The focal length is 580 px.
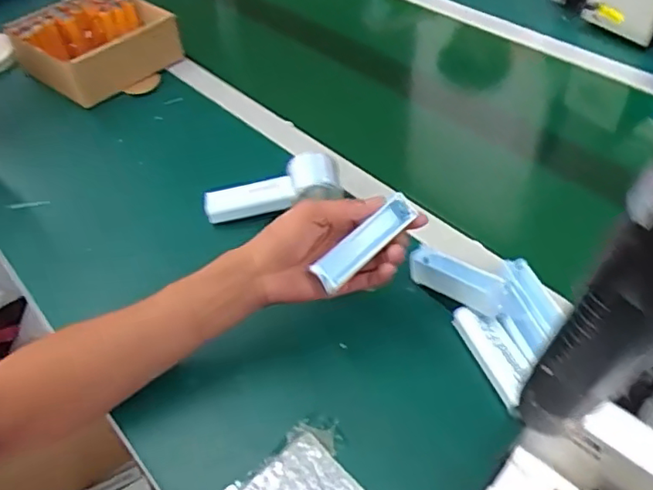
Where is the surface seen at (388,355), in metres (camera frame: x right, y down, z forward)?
(0.057, 0.101, 0.532)

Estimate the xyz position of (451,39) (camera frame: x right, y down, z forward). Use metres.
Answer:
(0.300, -0.492, 1.389)

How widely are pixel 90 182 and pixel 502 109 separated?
110.1 centimetres

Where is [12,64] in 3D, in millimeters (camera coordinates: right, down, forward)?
(-481, -277, 889)

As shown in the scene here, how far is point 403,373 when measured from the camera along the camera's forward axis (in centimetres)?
52.1

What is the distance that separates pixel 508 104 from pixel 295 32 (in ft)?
2.057

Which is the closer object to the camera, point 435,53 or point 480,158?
point 435,53

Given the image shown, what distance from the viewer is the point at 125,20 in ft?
2.973

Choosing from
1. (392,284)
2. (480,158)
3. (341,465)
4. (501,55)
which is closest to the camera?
(341,465)

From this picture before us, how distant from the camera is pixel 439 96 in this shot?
152.8 centimetres

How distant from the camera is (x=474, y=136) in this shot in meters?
1.572

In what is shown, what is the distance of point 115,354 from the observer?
0.475 m

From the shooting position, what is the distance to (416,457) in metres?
0.468

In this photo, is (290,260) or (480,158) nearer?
(290,260)

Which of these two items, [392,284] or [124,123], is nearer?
[392,284]

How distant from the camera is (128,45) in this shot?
859 mm

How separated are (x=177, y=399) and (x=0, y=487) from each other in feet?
2.430

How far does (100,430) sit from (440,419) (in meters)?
0.765

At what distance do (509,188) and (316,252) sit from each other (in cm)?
124.3

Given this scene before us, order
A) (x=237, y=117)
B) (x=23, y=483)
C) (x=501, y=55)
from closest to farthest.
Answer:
(x=237, y=117), (x=23, y=483), (x=501, y=55)

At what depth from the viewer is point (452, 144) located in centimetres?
159.5

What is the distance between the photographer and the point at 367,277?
515mm

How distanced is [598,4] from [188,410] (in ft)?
2.800
